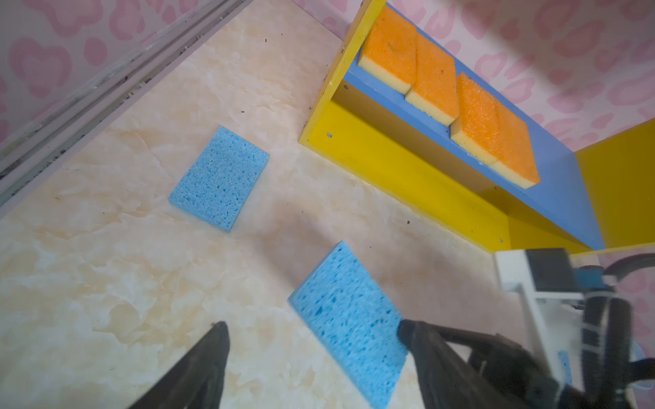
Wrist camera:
Less than 0.6 metres between the lens and the spot at pixel (294, 86)?
=> Yes
Less than 0.12 metres between the lens and the worktop at (106, 283)?
=> No
Less than 0.1 metres between the lens and the spot at pixel (85, 203)?
=> No
Less than 0.2 metres between the lens and the spot at pixel (215, 215)?
=> No
Less than 0.57 metres between the lens and the spot at pixel (313, 392)?
=> Yes
